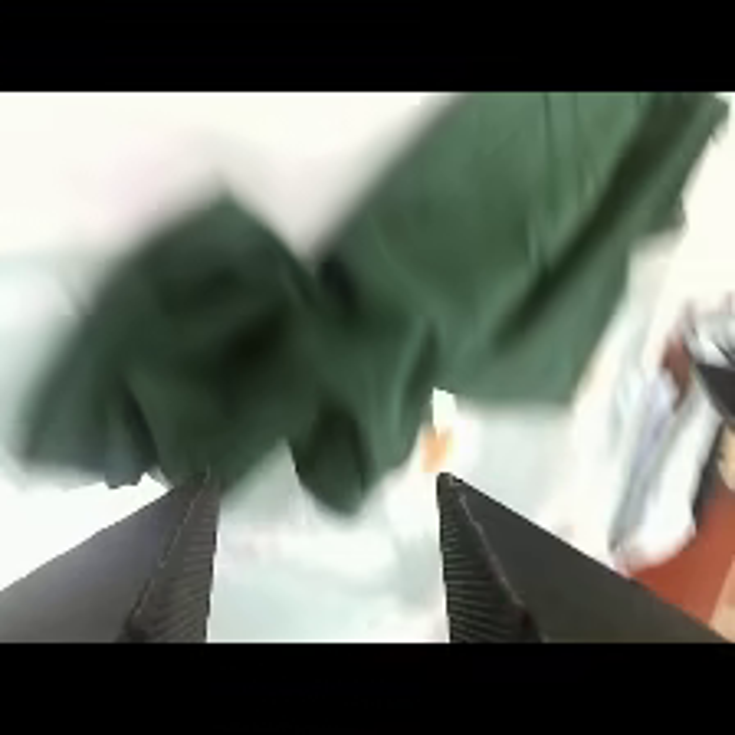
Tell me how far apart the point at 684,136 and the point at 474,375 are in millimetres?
321

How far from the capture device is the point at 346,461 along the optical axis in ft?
1.219

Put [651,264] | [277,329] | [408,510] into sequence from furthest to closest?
[651,264], [408,510], [277,329]

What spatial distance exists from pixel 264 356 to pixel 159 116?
10.3 cm

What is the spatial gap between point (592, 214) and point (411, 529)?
26.9 cm

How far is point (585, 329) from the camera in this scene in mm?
634

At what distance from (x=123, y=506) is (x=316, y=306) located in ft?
0.377

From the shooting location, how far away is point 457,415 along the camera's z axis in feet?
1.618

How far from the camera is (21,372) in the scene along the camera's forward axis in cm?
22.9

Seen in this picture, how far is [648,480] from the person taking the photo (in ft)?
3.315

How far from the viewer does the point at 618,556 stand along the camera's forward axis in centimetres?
106.3

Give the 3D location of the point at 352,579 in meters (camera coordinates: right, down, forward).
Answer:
(0.006, 0.111, 0.439)

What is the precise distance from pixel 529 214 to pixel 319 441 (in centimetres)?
20.9

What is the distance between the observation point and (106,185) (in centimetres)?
23.5

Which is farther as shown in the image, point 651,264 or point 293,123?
point 651,264

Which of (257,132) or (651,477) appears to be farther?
(651,477)

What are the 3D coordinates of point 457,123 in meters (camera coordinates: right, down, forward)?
(0.057, -0.127, 0.388)

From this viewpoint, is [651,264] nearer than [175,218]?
No

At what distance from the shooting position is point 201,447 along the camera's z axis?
0.297 metres

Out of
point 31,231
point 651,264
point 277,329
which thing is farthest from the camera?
point 651,264

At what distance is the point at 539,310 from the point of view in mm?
539

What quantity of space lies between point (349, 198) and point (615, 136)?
1.011ft

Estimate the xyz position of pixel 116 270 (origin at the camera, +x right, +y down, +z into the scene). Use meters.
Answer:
(-0.071, -0.034, 0.247)
